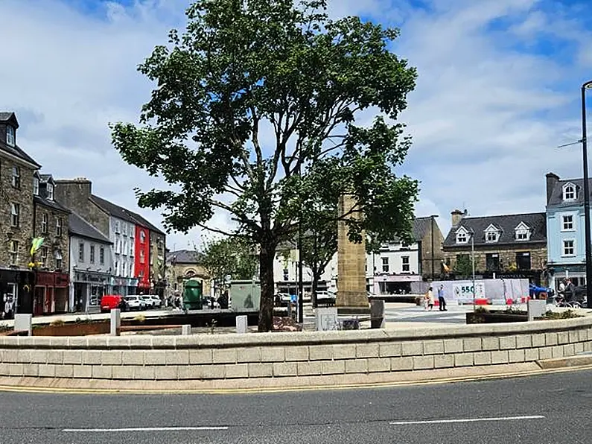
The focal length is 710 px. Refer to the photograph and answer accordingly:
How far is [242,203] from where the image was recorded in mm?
23188

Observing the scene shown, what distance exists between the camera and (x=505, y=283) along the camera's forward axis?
181ft

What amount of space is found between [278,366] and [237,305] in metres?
30.1

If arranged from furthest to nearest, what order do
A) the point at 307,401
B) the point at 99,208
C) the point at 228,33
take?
the point at 99,208, the point at 228,33, the point at 307,401

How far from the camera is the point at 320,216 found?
24188mm

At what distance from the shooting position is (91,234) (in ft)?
221

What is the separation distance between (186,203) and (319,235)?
37.3m

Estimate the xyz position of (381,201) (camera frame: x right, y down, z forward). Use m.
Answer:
(2.77, -0.66, 23.16)

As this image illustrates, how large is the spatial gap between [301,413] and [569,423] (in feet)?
11.7

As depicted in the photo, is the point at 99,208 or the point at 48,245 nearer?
the point at 48,245

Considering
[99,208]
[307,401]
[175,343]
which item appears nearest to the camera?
[307,401]

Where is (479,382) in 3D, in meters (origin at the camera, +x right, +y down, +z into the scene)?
(3.42, 2.99, 13.30)

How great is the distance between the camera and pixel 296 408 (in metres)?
10.7

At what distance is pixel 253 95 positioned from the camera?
2375 cm

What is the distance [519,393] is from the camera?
11.7m

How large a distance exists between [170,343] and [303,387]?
8.64 ft

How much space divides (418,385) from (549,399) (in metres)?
2.76

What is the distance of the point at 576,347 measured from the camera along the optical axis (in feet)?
51.8

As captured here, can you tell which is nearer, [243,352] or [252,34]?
[243,352]

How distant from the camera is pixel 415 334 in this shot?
543 inches

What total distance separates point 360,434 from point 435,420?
4.40 ft

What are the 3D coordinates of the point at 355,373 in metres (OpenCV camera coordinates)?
(1.13, 2.86, 13.50)
